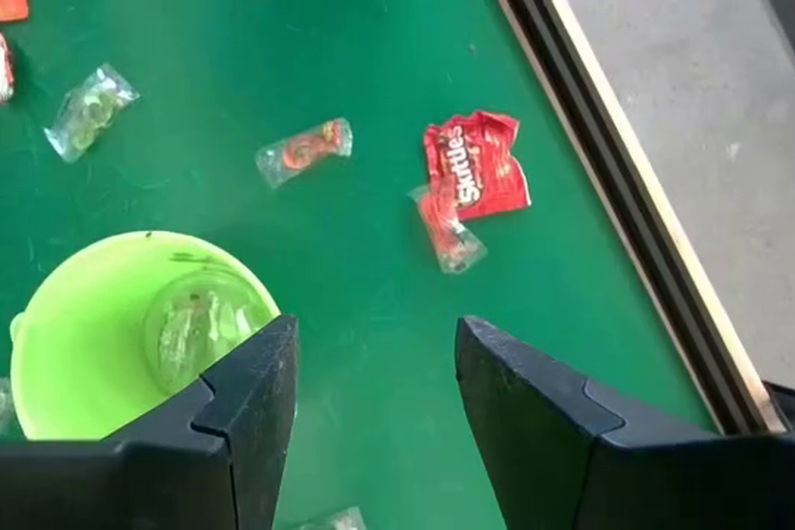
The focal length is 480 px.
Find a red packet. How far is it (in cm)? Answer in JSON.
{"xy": [474, 168], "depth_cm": 35.5}
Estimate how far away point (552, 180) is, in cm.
36.7
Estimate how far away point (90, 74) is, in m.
0.367
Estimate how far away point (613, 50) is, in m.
1.200
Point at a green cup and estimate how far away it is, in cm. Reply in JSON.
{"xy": [86, 382], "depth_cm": 29.7}
